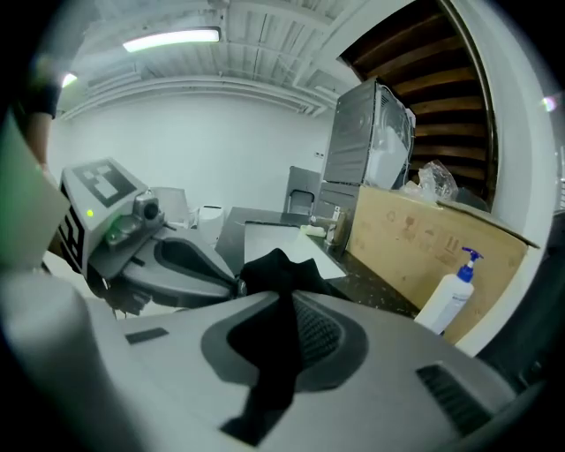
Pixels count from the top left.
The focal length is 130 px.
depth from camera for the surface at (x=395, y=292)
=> Estimated at 298 mm.
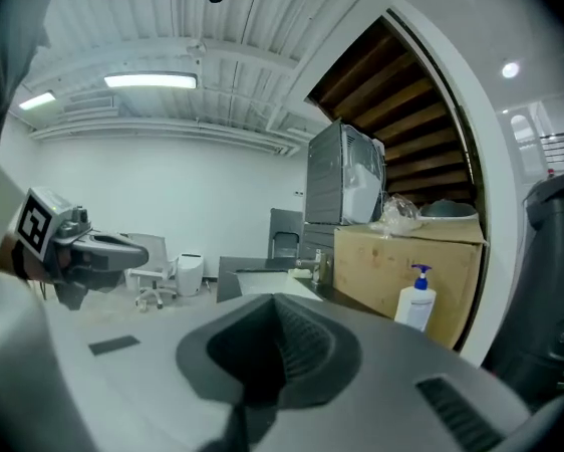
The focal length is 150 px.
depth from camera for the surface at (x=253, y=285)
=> Estimated at 757 mm.
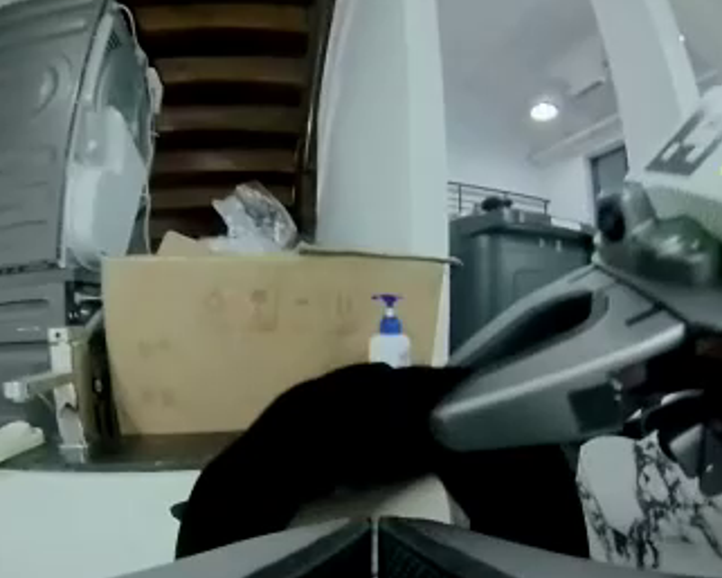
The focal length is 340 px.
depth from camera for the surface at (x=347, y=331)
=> Estimated at 502 mm.
